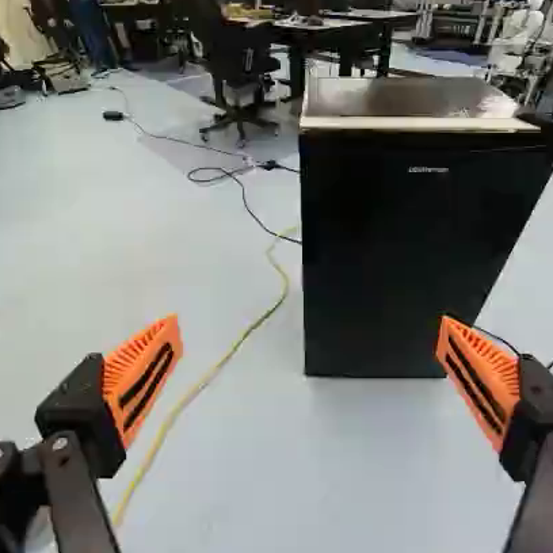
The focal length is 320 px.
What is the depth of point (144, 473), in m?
0.846
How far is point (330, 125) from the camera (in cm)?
56.9
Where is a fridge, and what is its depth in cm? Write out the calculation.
Pixel: (420, 251)
Endpoints: (301, 223), (522, 231)
Apparent size = sqrt((522 - 301)**2 + (231 - 223)**2) = 221 px
Actual size ~ 44.7 cm
Depth = focal length * actual size / apparent size = 320 * 44.7 / 221 = 64.7 cm
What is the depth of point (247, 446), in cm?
88.9
